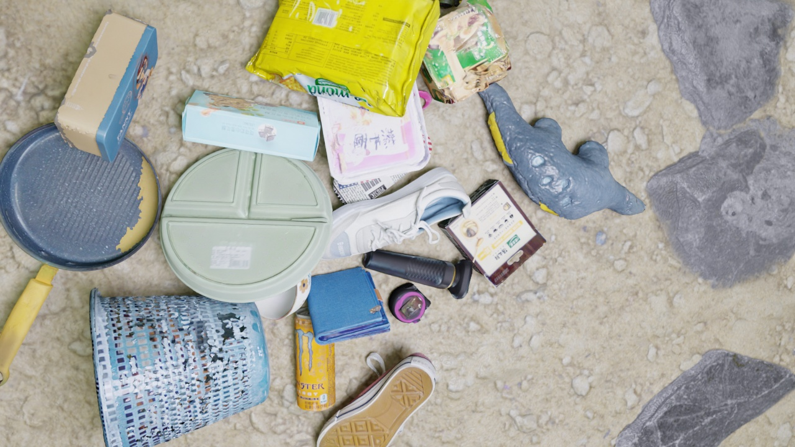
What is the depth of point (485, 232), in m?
0.86
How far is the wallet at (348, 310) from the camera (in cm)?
81.1
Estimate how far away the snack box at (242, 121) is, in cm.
77.1
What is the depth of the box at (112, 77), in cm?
70.2
